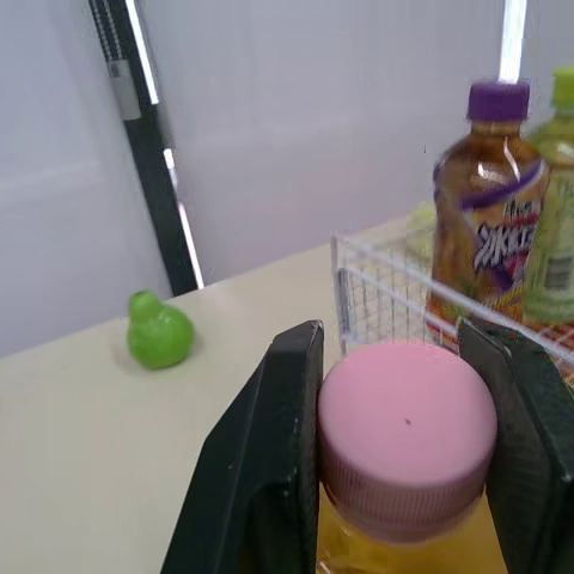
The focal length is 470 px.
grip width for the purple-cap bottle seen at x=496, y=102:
19 mm
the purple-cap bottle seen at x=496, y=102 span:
28 mm
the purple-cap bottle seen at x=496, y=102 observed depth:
230 mm
